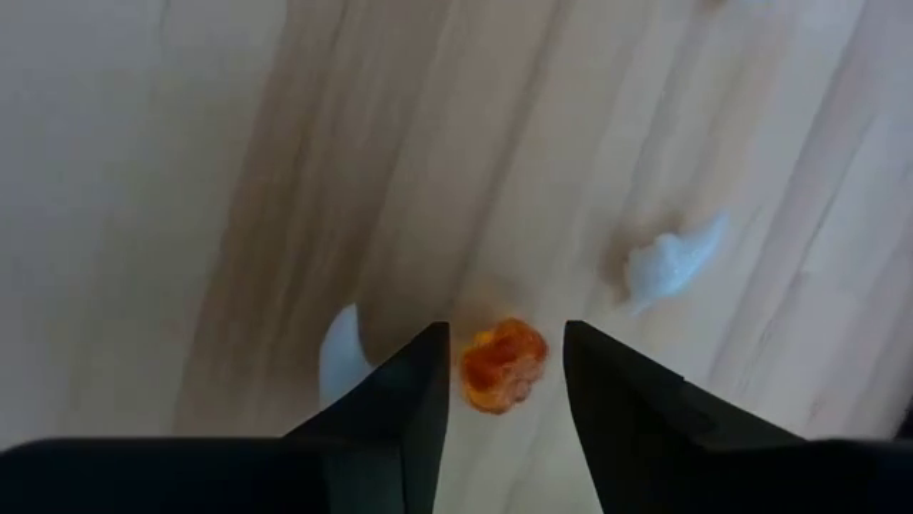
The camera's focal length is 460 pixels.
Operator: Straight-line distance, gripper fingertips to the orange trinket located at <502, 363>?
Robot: Estimated at 6 mm.
